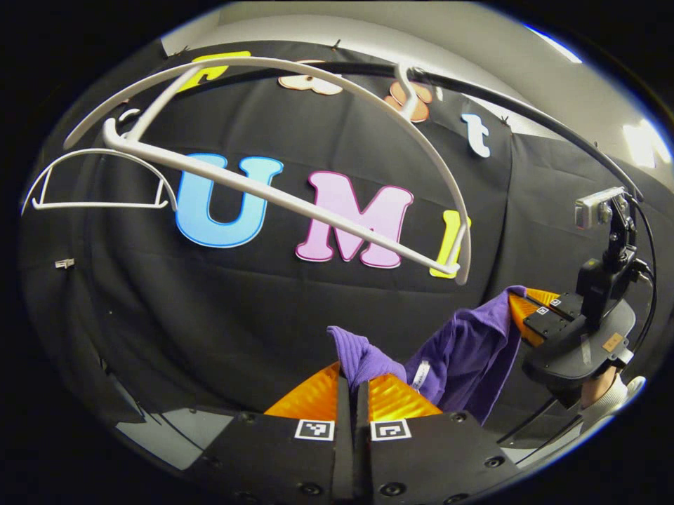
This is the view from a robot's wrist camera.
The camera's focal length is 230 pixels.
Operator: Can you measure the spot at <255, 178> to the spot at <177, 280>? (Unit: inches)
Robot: about 15.9 inches
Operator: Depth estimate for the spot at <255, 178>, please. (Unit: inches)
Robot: about 22.8 inches
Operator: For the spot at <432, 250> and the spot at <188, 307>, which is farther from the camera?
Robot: the spot at <432, 250>
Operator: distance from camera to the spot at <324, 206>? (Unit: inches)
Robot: about 24.4 inches
